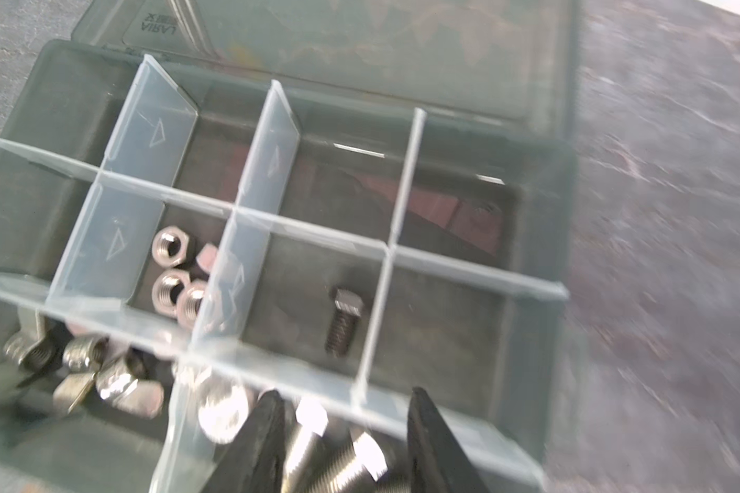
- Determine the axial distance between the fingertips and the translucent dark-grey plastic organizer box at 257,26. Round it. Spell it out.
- Twenty-two centimetres.
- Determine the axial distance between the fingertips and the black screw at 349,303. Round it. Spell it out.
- Eight centimetres.
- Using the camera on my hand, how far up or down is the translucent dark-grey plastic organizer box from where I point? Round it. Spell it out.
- Nine centimetres up.
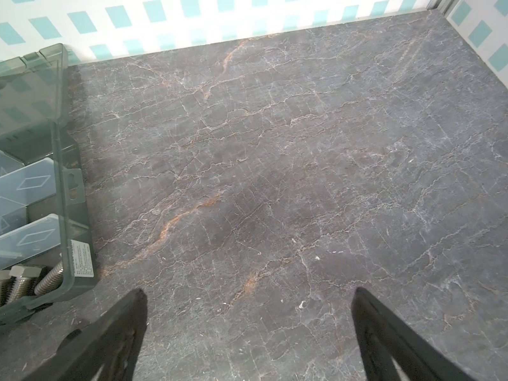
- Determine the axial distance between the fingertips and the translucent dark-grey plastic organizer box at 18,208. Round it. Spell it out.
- Fifteen centimetres.
